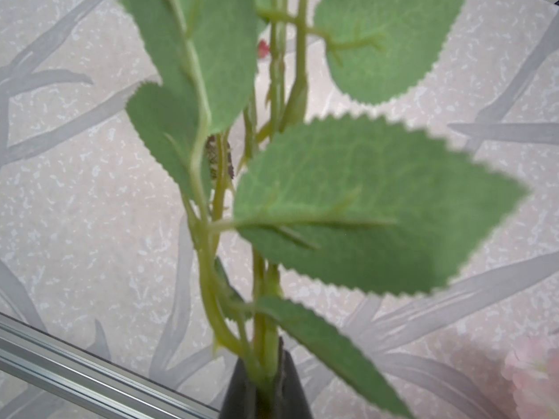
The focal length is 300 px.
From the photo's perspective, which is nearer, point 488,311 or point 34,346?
point 34,346

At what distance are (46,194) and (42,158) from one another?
0.133ft

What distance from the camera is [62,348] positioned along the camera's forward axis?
327 millimetres

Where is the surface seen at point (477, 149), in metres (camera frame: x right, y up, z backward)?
(0.230, 0.067, -0.361)

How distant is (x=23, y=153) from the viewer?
33.6 cm

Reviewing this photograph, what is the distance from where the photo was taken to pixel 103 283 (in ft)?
1.13

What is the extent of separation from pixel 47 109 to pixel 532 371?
1.743 ft

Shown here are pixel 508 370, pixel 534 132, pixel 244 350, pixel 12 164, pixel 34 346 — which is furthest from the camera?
pixel 534 132

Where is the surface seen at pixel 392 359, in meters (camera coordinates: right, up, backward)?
(0.129, -0.160, -0.363)

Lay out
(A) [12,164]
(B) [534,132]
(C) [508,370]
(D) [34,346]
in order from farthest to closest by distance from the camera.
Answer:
(B) [534,132]
(A) [12,164]
(D) [34,346]
(C) [508,370]

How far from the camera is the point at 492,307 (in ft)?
1.20

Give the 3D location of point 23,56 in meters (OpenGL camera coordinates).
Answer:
(-0.309, 0.171, -0.333)

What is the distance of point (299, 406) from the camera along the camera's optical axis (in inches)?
2.86

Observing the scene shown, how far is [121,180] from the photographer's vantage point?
34.2 cm

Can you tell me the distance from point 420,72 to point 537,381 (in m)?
0.28

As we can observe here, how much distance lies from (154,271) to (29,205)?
0.547 ft

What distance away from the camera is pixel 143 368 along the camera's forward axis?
350 millimetres

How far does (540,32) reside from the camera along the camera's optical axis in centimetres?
35.7

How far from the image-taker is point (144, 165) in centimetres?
34.3

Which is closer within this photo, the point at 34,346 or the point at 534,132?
the point at 34,346

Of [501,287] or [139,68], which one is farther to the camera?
[501,287]

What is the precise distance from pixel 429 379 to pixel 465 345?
5.5cm

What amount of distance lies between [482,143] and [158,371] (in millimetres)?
452
